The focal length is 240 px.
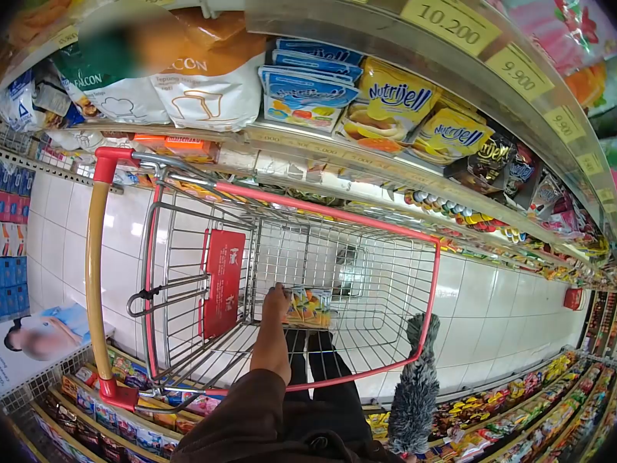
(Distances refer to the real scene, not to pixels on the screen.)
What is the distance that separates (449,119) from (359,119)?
0.390 ft

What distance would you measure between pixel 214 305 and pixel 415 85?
21.71 inches

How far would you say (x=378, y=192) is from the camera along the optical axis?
22.10 inches

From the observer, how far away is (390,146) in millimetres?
297

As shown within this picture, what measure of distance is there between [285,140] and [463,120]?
0.794 ft

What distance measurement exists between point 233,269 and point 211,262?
0.352 feet

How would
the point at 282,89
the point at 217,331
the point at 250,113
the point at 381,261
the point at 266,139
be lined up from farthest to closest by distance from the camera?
the point at 381,261
the point at 217,331
the point at 266,139
the point at 250,113
the point at 282,89

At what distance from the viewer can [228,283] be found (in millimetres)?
550

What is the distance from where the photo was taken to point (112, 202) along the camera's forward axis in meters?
1.123

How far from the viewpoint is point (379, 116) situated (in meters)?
0.262

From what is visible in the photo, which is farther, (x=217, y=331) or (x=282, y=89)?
(x=217, y=331)

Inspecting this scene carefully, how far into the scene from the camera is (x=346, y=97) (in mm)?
232

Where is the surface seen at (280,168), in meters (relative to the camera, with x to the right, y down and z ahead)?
(-0.065, -0.145, 0.530)

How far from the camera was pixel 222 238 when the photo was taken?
50.9 cm

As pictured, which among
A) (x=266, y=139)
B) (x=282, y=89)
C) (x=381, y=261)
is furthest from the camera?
(x=381, y=261)

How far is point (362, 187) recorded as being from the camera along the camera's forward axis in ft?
1.827

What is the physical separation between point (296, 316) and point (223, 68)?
2.279 ft

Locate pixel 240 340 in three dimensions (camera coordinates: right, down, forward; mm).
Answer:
(-191, 304, 593)

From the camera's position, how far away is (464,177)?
312 mm

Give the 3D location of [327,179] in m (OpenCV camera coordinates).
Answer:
(0.045, -0.122, 0.543)

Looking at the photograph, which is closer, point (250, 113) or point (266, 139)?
point (250, 113)

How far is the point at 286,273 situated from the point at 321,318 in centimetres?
18.9

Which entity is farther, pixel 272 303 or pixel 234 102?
pixel 272 303
